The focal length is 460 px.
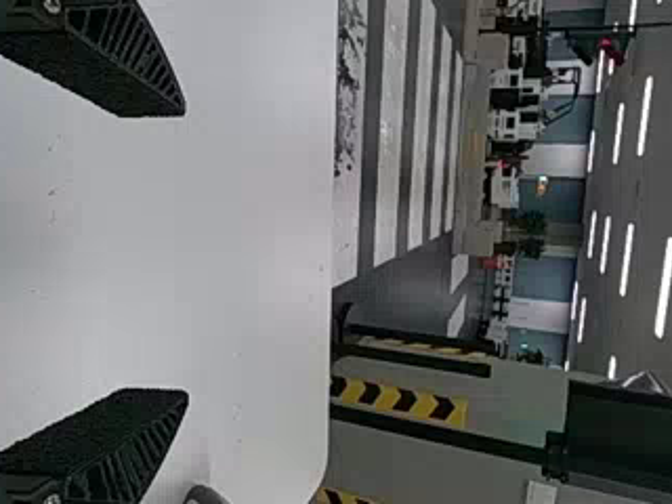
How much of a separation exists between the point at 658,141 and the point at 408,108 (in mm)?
4883

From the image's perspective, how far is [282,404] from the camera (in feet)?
1.751

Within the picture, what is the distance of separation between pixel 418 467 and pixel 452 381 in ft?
1.594

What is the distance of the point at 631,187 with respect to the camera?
7774 mm

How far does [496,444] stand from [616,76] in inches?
413.96

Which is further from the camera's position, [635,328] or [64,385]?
[635,328]

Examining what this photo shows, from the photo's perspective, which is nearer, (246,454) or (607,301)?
(246,454)

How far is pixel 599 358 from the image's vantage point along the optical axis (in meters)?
8.931

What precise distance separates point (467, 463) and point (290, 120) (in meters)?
2.184

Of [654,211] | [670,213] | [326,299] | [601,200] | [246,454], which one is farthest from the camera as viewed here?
[601,200]

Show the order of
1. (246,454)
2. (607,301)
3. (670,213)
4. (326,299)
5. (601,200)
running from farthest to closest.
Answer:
(601,200), (607,301), (670,213), (326,299), (246,454)

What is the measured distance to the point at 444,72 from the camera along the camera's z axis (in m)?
4.814

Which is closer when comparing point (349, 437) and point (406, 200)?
point (349, 437)

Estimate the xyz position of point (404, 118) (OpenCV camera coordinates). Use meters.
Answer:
(0.541, -1.052, 3.564)

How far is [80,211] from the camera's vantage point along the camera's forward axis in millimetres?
280

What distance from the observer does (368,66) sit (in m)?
2.757

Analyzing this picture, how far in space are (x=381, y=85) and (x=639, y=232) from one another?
598.2 cm

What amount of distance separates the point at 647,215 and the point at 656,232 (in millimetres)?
582

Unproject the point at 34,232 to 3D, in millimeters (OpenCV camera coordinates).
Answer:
(-164, -11, 256)

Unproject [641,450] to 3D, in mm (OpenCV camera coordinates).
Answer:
(887, 577, 1273)

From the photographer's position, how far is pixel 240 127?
16.30 inches

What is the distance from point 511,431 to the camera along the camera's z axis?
206.8cm

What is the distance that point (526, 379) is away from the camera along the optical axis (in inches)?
101.50
